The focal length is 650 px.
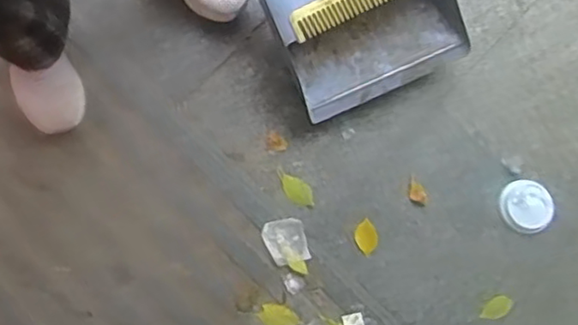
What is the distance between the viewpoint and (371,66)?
1.06 m

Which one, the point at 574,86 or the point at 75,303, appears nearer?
the point at 75,303

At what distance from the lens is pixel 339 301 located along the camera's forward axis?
3.496 feet

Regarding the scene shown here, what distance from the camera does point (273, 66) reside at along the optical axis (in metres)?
1.10

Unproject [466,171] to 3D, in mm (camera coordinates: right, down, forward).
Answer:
(294, 14, 1130)

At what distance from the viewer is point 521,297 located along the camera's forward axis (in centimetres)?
111.0

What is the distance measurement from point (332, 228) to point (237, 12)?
0.39 m

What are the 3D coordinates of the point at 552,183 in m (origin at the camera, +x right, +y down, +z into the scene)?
(0.435, 0.032, 1.140)

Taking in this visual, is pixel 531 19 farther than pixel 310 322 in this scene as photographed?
Yes

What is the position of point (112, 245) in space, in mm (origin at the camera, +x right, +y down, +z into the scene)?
(-284, 134, 1043)

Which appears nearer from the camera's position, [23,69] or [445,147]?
[23,69]

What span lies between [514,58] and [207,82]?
0.54m

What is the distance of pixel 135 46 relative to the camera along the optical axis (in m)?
1.12

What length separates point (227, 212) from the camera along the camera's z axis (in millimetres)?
1075

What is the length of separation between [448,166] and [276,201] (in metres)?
0.29

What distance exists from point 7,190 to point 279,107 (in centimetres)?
47.2

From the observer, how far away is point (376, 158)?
111.3cm

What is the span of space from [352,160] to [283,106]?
0.14 meters

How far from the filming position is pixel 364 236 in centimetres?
106.9

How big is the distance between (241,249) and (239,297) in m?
0.08

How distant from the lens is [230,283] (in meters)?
1.05
